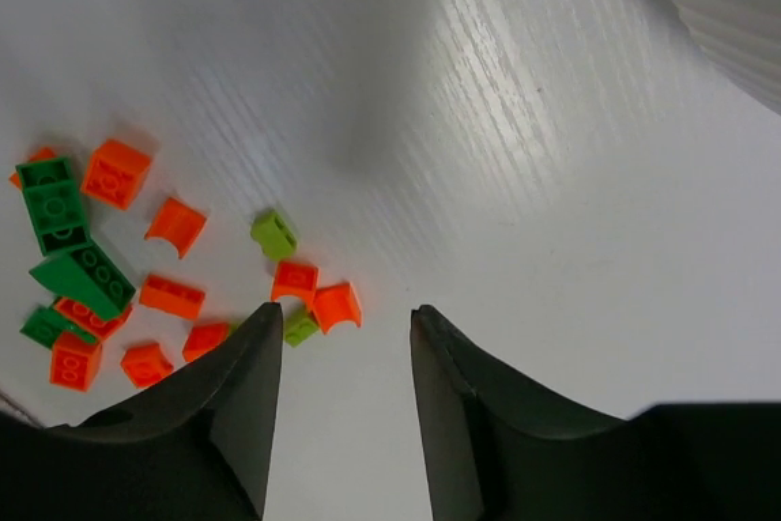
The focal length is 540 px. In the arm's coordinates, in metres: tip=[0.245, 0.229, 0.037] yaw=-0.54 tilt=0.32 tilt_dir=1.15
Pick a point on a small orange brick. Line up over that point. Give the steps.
Small orange brick: at (295, 279)
Where the gripper would land: (352, 220)
Offset right in the picture ≈ -0.021 m
Offset up in the picture ≈ -0.021 m
Picture right, in the arm's axes = (cos(yaw), sin(yaw)) = (cos(-0.54), sin(-0.54)) = (0.858, -0.514)
Picture up, in the arm's axes = (-sin(yaw), cos(yaw)) = (0.514, 0.858)
Move = offset right × picture right + offset up × picture up = -0.021 × (0.858, -0.514) + (-0.021) × (0.514, 0.858) = (-0.029, -0.007) m
New position = tip + move = (0.245, 0.229) + (-0.029, -0.007) = (0.216, 0.222) m
Distance to move = √((-0.029)² + (-0.007)²) = 0.030 m
Already lined up (within 0.02 m)? 0.030 ≥ 0.02, so no
